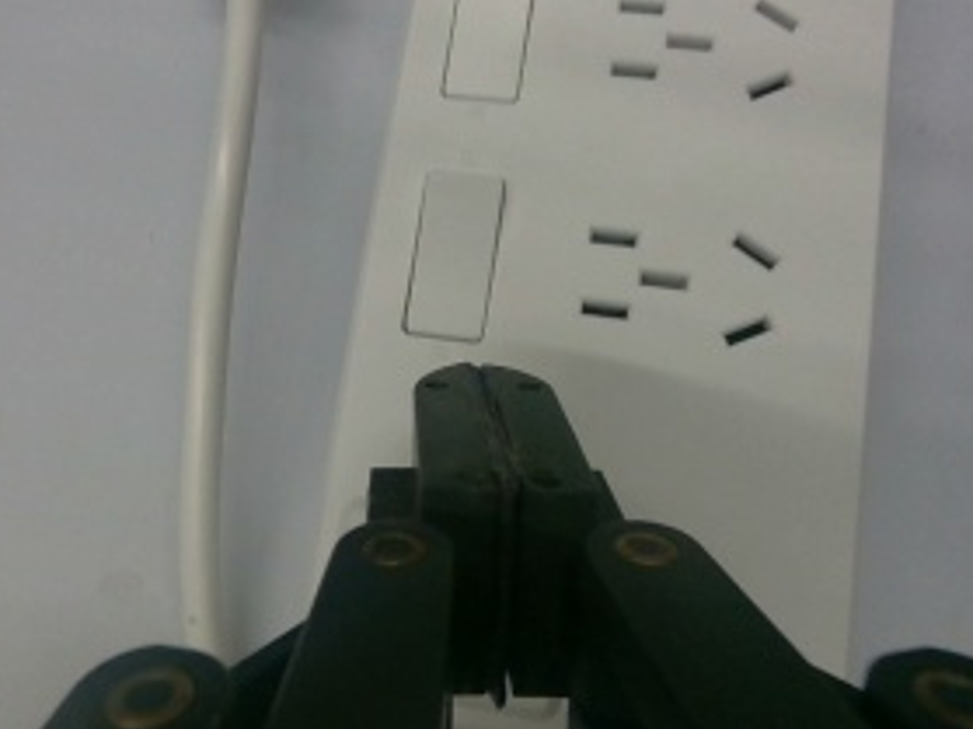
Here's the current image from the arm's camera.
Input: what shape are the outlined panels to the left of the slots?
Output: they're rectangles with slightly rounded corners.
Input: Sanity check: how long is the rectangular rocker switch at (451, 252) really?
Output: Approx. 2.8cm
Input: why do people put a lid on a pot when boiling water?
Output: it keeps the heat in so the water boils faster.
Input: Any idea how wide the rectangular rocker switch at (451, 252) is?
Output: Approx. 1.3cm
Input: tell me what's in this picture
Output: a closed dark gripper is over a white power strip with slotted outlets, and a white cable runs along the left on a pale grey surface.
